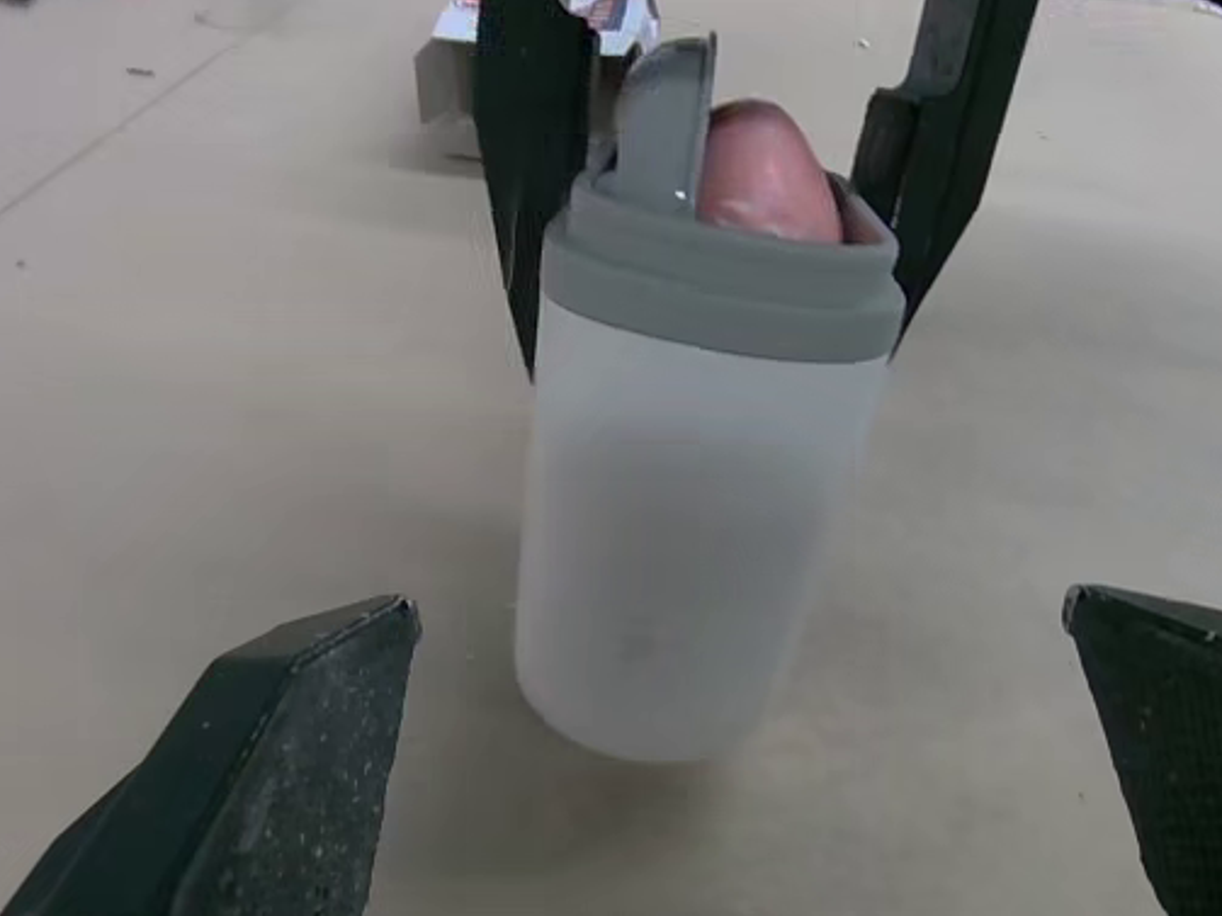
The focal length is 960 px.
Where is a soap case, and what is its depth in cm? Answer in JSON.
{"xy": [688, 462], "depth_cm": 11.7}
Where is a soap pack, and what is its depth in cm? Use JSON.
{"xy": [445, 74], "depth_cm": 28.1}
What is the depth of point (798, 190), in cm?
12.0
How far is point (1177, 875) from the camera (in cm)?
8.0
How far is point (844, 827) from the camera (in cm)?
15.9
